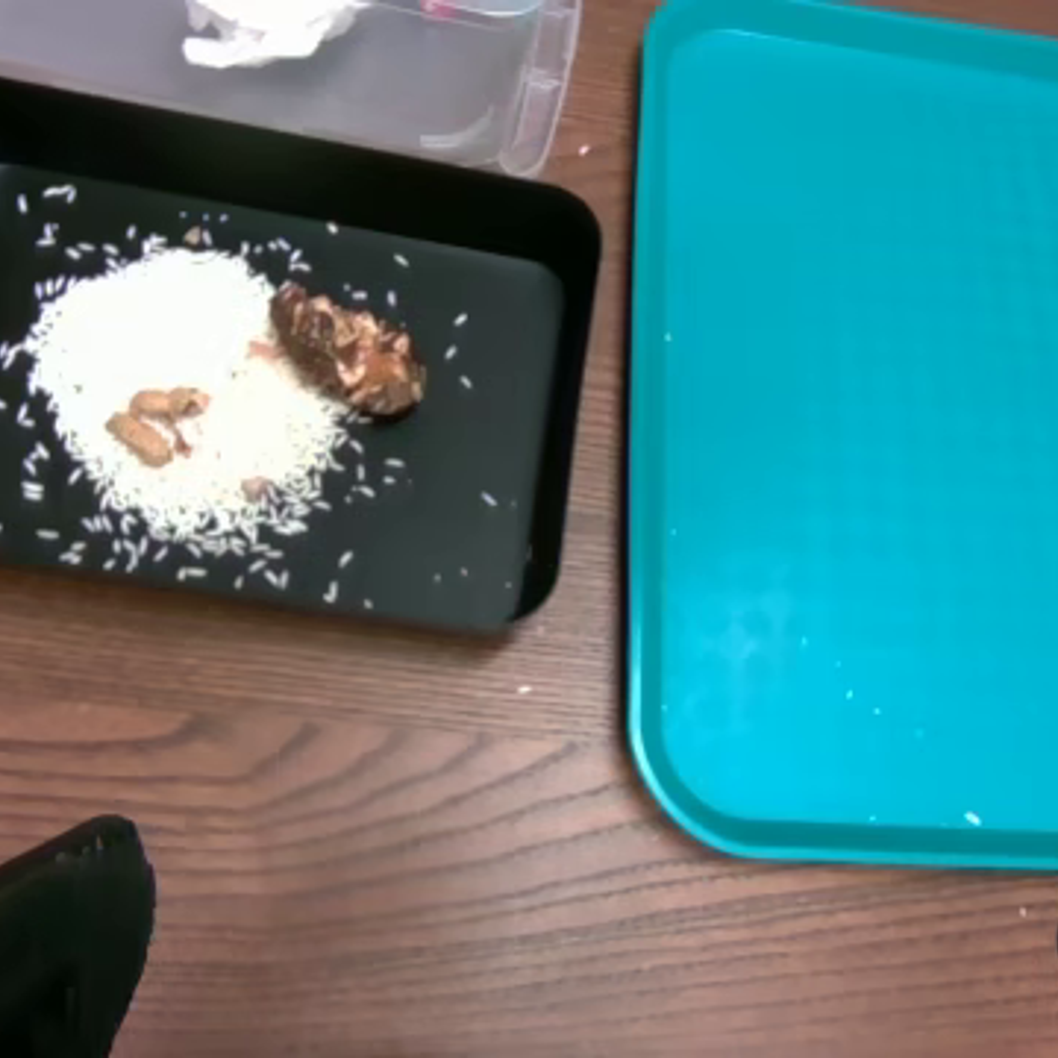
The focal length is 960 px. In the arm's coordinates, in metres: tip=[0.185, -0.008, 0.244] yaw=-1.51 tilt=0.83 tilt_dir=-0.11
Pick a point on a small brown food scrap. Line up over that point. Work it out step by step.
Small brown food scrap: pixel (351, 351)
Where the gripper would land: (477, 882)
Error right in the picture: about -0.059 m
Error up in the picture: about 0.189 m
Picture right, in the arm's axes = (cos(yaw), sin(yaw)) = (cos(-1.51), sin(-1.51)) = (0.061, -0.998)
Picture up, in the arm's axes = (-sin(yaw), cos(yaw)) = (0.998, 0.061)
Move = error right * picture right + error up * picture up = -0.059 * (0.061, -0.998) + 0.189 * (0.998, 0.061) = (0.185, 0.070) m
New position = tip + move = (0.185, -0.008) + (0.185, 0.070) = (0.370, 0.062) m
Length of the move = sqrt(0.185^2 + 0.070^2) = 0.198 m
Lined up before moving (within 0.02 m)? 0.198 >= 0.02, so no
